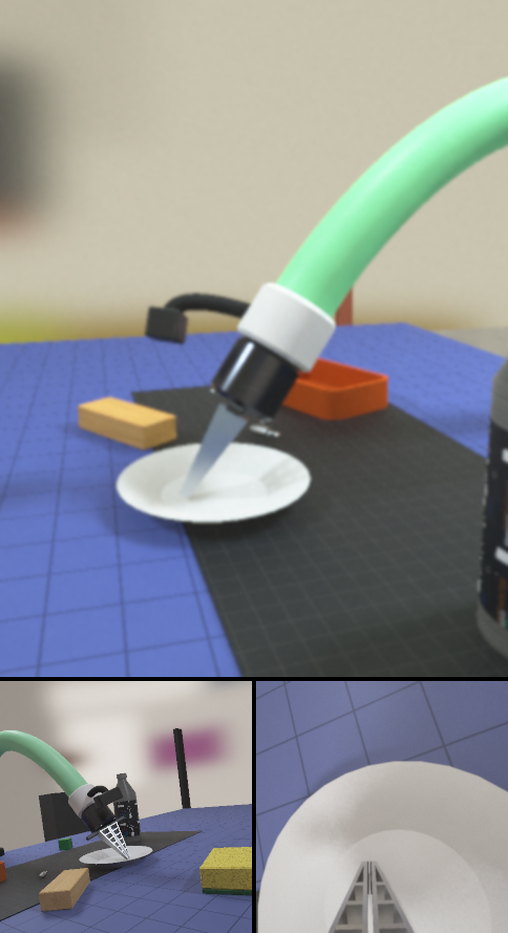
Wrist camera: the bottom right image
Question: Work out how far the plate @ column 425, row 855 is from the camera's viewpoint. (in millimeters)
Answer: ~111 mm

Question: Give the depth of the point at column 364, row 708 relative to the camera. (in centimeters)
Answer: ~13.5 cm

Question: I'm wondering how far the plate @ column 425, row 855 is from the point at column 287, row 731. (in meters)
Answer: ~0.121 m

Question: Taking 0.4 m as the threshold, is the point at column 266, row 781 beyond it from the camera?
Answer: no

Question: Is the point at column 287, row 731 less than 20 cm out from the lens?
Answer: yes

